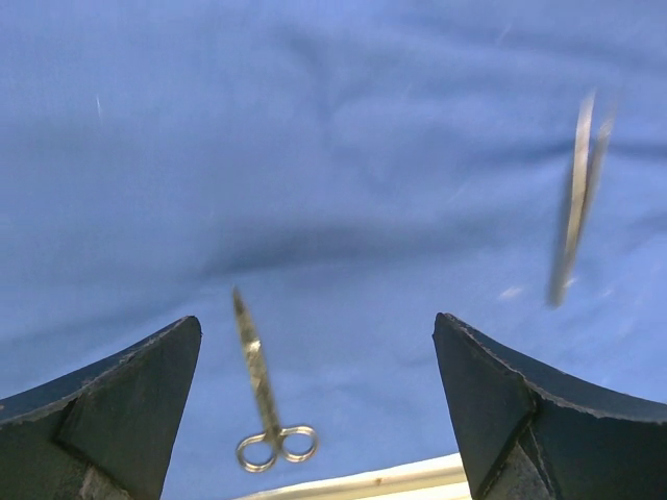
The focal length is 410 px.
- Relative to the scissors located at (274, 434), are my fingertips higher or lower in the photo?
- higher
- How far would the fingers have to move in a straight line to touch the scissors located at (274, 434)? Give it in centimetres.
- 15.0 cm
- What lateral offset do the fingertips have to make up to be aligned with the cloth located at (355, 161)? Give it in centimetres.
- 1.7 cm right
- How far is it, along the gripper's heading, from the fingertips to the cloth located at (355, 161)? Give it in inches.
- 3.6 in
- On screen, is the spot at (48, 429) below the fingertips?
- yes
